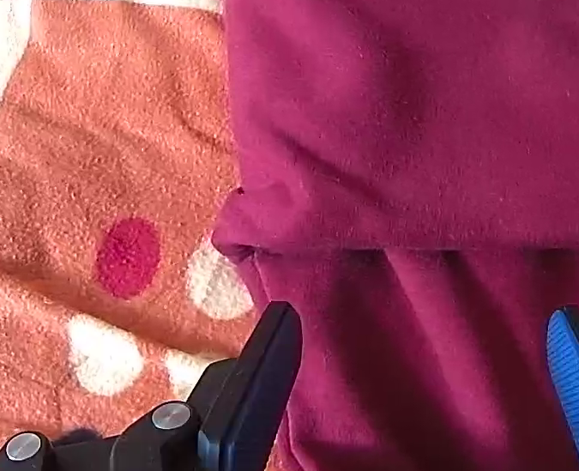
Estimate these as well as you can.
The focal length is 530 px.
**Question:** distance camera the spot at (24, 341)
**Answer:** The spot at (24, 341) sits about 191 mm away.

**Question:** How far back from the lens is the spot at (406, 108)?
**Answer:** Somewhere near 183 mm.

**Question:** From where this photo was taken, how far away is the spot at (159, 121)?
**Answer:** About 228 mm.

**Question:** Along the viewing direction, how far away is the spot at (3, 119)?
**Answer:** It's about 225 mm away.

